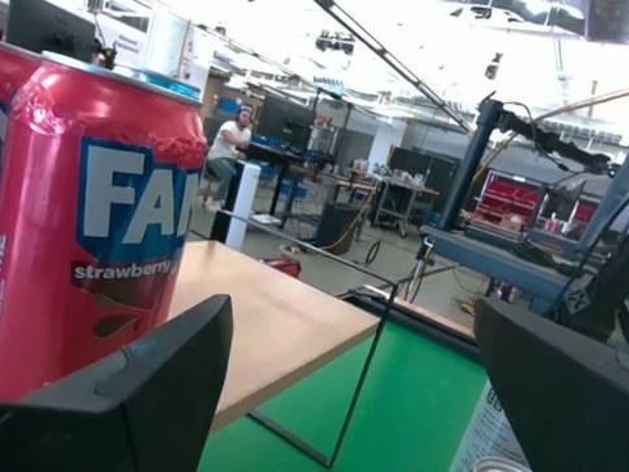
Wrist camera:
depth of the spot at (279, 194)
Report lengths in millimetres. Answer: 3899 millimetres
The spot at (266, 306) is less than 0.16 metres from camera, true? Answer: No
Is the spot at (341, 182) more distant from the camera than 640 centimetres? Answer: No
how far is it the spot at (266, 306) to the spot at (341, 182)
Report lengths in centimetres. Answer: 387.6 centimetres
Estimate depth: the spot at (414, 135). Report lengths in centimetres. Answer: 452.5 centimetres
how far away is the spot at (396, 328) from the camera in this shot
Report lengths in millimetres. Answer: 778 millimetres
